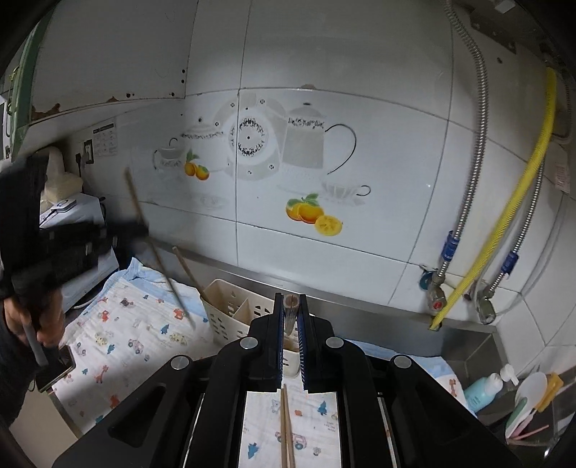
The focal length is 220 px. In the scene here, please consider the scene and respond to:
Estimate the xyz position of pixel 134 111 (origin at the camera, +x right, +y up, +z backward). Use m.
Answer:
(-0.370, 0.322, -0.367)

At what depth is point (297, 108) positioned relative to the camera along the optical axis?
290mm

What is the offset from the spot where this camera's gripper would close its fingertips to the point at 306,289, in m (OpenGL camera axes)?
(0.038, -0.053, -0.314)

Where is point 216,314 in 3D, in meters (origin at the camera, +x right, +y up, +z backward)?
(-0.119, -0.116, -0.348)

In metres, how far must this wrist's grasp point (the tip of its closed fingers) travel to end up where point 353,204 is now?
0.255

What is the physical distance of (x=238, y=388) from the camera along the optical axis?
5.4 cm

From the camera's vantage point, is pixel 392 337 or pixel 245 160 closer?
pixel 245 160

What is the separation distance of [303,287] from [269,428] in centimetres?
28.8

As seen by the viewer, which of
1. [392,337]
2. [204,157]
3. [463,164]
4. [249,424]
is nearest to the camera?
[463,164]

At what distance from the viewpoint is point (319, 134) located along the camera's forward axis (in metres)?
0.301

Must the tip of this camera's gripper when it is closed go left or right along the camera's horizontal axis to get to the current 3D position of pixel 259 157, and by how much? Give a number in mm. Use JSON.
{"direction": "left", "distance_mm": 48}

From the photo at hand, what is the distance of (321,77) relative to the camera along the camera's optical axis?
0.254m

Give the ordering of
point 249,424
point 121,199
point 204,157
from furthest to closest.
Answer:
1. point 121,199
2. point 204,157
3. point 249,424

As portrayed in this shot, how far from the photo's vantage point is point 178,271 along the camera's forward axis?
20.73 inches

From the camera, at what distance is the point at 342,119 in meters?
0.279

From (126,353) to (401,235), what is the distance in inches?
23.78

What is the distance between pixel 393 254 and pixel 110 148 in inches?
30.19

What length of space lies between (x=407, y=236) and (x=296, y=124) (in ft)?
0.832

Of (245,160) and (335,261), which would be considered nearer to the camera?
(245,160)

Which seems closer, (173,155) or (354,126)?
(354,126)

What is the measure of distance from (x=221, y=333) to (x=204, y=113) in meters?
0.415

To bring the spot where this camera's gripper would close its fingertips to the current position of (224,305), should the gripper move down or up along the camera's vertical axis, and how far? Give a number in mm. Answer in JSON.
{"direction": "down", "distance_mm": 83}

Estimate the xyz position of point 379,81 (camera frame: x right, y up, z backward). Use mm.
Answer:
(132, 232, -231)

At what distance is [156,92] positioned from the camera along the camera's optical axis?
259mm

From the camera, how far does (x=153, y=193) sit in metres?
0.467

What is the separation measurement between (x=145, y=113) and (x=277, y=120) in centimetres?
32.9

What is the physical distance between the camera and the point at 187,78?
0.303 metres
